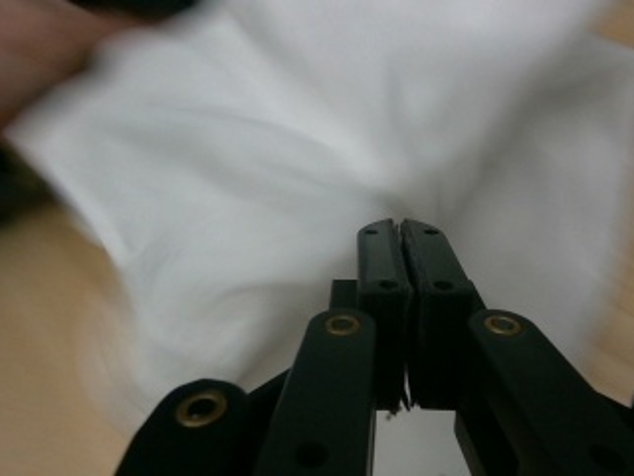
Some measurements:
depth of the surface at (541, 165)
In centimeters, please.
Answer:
Around 18.9 centimeters.
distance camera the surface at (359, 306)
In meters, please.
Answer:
Somewhere near 0.079 meters.
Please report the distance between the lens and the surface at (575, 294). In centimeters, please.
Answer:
I'd say 16.7 centimeters.
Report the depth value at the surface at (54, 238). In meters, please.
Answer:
0.256 meters from the camera.
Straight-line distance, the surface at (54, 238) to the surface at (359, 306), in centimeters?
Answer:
It comes to 23.6 centimeters.
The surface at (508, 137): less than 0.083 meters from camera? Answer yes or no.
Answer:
No
